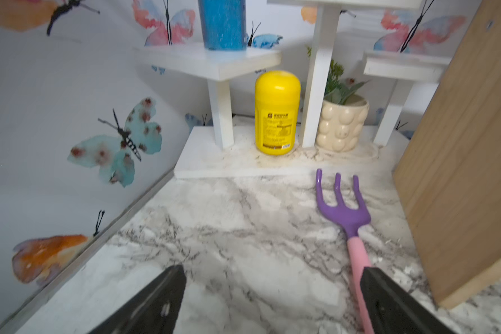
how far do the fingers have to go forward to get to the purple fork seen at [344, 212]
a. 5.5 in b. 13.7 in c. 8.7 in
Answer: a
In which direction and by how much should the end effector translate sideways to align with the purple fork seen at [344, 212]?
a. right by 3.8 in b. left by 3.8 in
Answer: a
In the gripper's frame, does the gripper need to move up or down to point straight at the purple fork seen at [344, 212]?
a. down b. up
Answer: a
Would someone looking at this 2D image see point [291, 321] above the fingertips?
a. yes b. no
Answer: b
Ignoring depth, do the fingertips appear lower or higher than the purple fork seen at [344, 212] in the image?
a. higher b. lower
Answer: b
